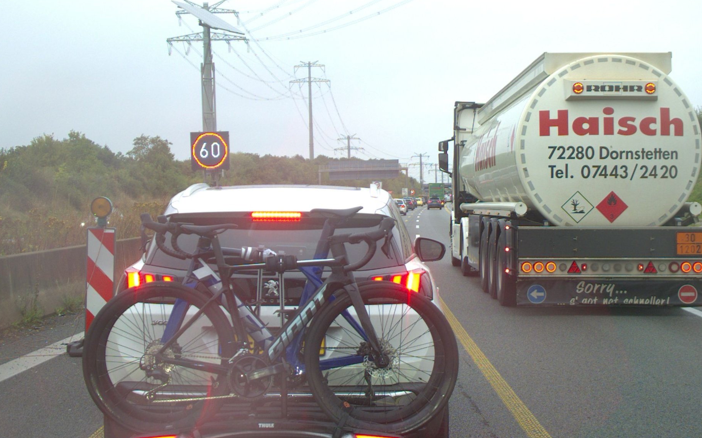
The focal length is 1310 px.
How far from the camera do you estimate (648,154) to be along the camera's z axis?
52.6 feet

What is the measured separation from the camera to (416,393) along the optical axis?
250 inches

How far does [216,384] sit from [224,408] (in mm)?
570

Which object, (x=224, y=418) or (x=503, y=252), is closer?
(x=224, y=418)

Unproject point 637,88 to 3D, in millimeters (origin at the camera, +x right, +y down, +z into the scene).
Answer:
(3476, -1576, 15906)

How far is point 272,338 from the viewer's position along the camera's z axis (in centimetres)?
598

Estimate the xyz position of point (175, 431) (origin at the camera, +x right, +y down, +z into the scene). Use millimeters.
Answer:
(-770, 926, 5754)

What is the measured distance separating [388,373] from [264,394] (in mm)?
573

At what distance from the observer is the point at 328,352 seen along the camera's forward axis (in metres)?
5.99

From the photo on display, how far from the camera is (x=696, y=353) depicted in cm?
1299

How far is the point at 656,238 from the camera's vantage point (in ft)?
52.4

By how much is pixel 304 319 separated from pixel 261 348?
0.40 metres

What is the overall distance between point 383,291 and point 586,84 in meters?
10.3

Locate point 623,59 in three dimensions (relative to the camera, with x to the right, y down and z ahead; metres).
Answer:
(3.34, -1.95, 16.12)

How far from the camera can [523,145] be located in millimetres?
16332

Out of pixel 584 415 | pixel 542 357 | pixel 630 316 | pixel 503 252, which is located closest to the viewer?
pixel 584 415

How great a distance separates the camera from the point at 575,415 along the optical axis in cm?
924

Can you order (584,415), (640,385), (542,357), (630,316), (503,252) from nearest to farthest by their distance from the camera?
(584,415)
(640,385)
(542,357)
(630,316)
(503,252)

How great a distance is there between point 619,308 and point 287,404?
10.6m

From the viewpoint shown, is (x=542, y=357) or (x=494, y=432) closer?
(x=494, y=432)

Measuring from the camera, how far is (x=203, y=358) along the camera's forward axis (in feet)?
20.8

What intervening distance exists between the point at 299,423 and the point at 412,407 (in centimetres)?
65

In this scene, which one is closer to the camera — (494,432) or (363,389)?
(363,389)
